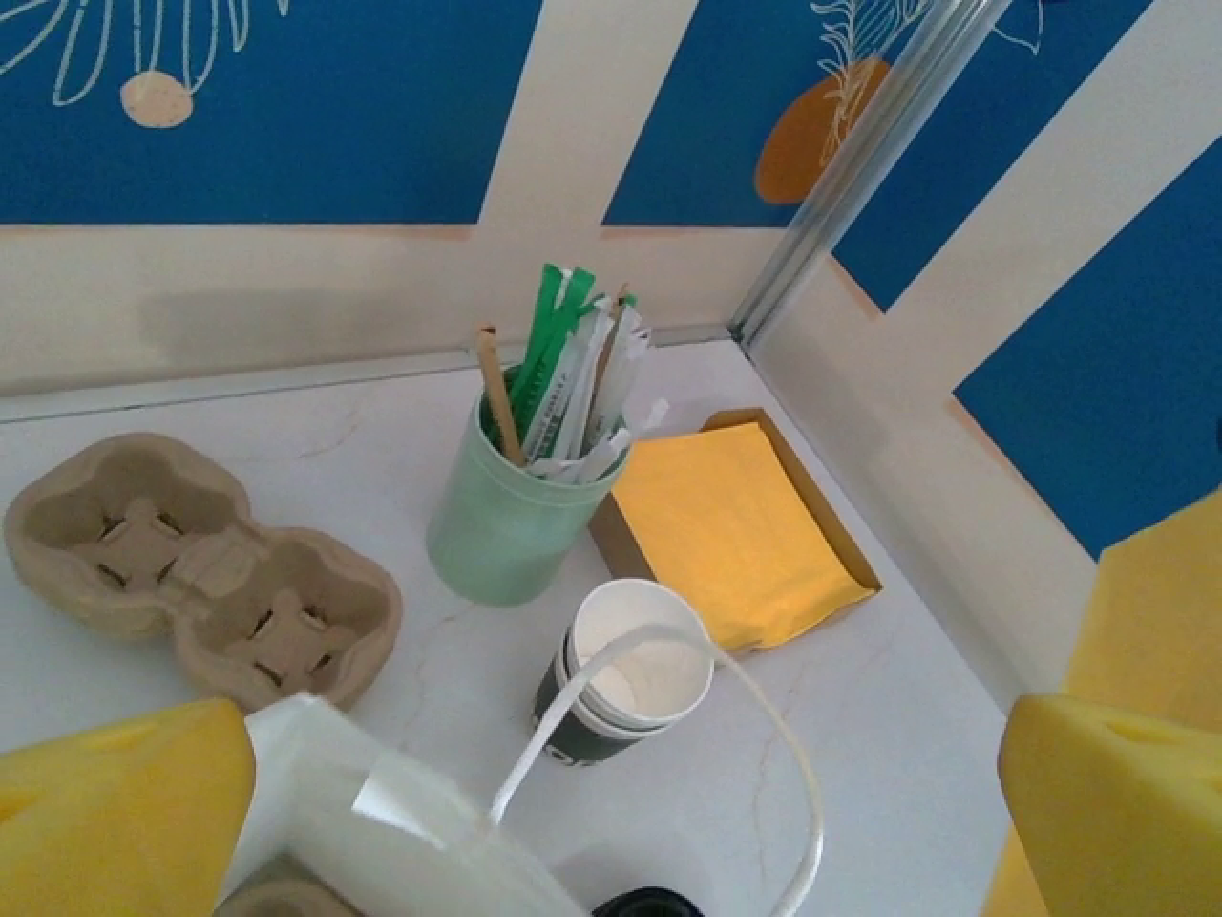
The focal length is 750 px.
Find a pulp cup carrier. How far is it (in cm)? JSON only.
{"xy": [191, 583], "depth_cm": 41.0}
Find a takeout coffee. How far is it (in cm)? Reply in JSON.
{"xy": [621, 679], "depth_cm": 41.5}
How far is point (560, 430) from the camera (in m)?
0.497
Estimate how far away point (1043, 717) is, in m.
0.085
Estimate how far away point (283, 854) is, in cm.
38.2
